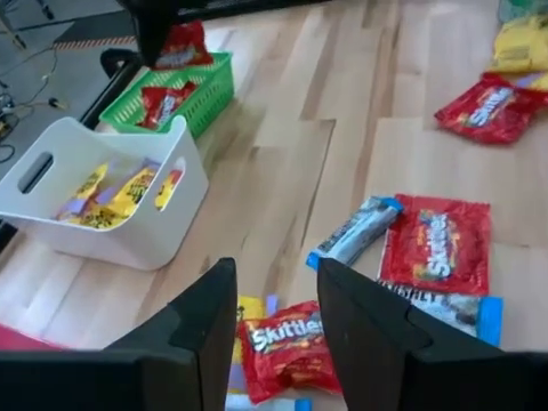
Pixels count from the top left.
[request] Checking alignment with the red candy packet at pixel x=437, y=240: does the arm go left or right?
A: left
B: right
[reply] B
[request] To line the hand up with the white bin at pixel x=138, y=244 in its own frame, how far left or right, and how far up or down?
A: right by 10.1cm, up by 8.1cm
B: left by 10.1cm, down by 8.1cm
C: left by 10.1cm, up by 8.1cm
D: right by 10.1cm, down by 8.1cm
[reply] B
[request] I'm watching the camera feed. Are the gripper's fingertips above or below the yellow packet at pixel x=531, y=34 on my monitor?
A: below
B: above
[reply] A
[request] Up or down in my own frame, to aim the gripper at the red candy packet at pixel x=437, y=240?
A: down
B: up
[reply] A
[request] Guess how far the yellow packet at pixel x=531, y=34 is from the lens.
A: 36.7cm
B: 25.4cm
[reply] A
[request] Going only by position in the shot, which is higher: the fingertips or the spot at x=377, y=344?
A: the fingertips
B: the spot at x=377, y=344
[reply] A
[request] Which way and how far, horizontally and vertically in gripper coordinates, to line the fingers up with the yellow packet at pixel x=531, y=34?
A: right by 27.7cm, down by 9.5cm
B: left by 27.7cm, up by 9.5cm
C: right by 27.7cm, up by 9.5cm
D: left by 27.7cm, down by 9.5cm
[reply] C
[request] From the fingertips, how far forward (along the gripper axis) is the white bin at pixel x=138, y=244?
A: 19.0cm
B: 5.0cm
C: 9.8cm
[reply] A
